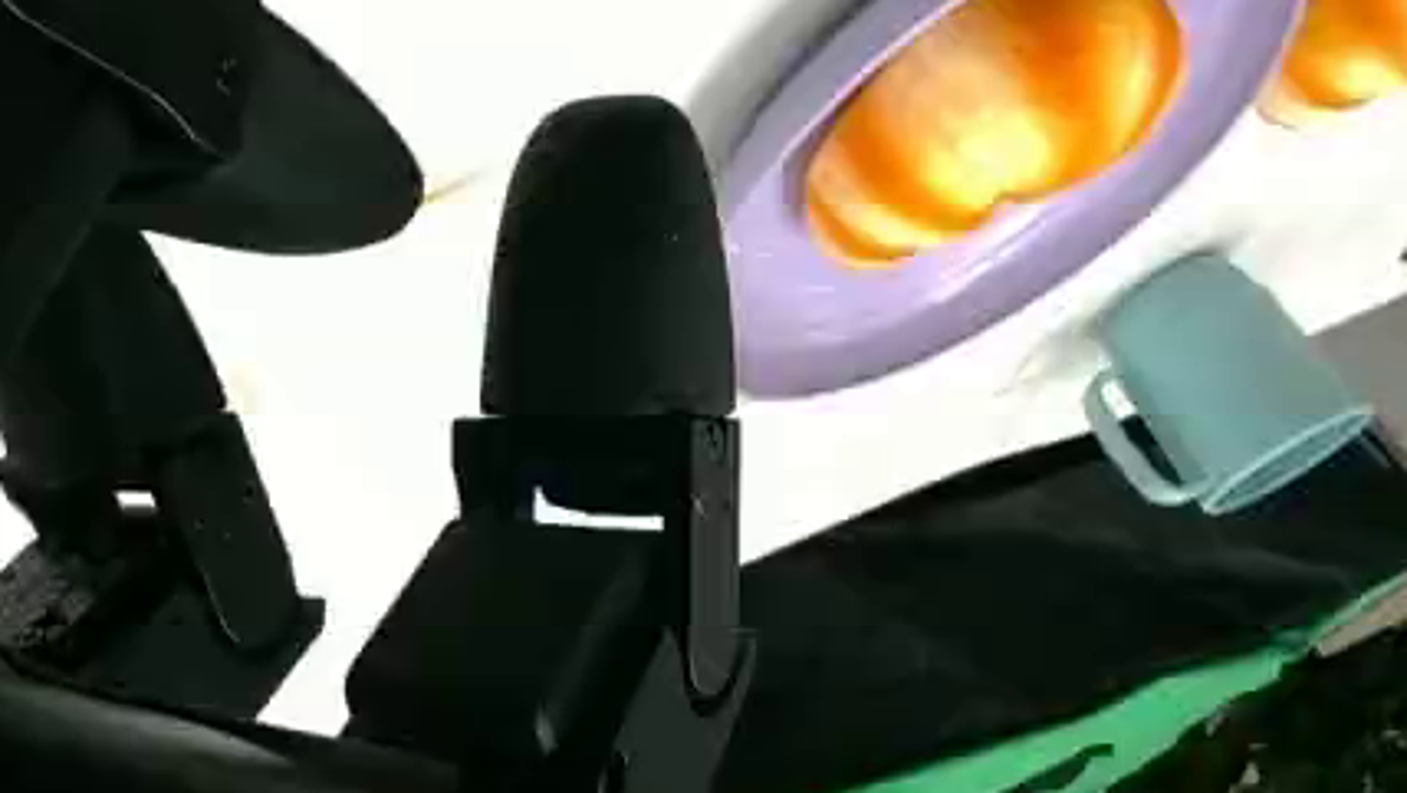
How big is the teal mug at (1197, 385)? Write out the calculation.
Real size ~ 10.8 cm
Edges: (1123, 298), (1283, 486)
Size in the image = sqrt((1283 - 1123)**2 + (486 - 298)**2) = 247 px
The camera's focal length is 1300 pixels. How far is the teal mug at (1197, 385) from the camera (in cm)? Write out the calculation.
Depth = focal length * real size / size in the image = 1300 * 10.8 / 247 = 56.8 cm
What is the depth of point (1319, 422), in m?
0.51
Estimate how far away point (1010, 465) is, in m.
1.09
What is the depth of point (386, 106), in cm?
27.5
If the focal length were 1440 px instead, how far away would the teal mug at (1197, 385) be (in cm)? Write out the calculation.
Depth = focal length * real size / size in the image = 1440 * 10.8 / 247 = 63.0 cm
